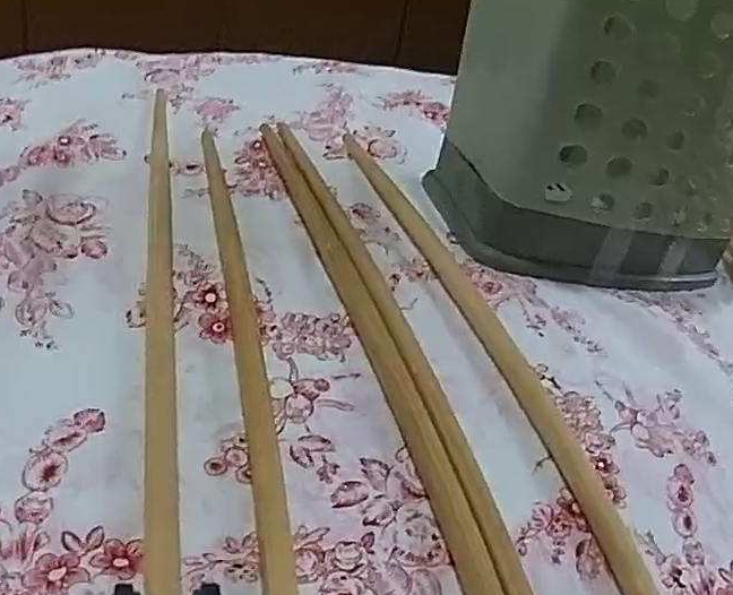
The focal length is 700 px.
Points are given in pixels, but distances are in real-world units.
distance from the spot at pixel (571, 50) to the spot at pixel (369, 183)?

3.8 inches

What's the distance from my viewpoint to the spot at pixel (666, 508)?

Close to 6.8 inches.

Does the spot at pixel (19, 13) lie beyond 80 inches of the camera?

nope

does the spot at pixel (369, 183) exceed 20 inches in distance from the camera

nope

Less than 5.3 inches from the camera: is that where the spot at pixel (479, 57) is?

nope

